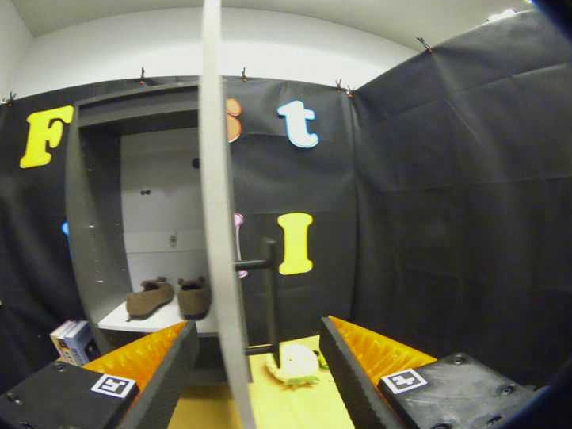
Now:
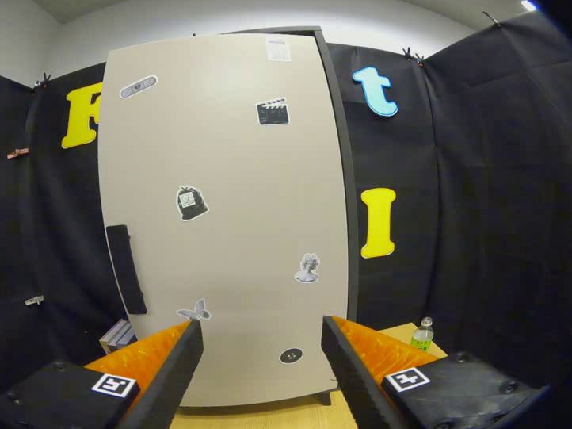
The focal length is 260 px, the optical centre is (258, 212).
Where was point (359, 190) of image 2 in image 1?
[275, 215]
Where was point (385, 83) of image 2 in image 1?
[309, 116]
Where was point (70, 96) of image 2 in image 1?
[30, 118]
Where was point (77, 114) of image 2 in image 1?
[35, 137]
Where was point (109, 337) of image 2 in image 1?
[59, 335]
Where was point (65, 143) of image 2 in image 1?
[23, 163]
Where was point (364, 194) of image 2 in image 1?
[281, 218]
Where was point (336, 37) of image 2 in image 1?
[270, 71]
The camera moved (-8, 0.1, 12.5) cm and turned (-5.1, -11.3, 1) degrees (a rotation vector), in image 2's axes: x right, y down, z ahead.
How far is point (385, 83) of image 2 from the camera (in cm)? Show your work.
In image 1: (309, 116)
Lens distortion: too large to triangulate
Estimated depth ≈ 77.5 cm
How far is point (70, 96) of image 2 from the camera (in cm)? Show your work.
In image 1: (30, 118)
Lens distortion: too large to triangulate
Estimated depth ≈ 70.5 cm
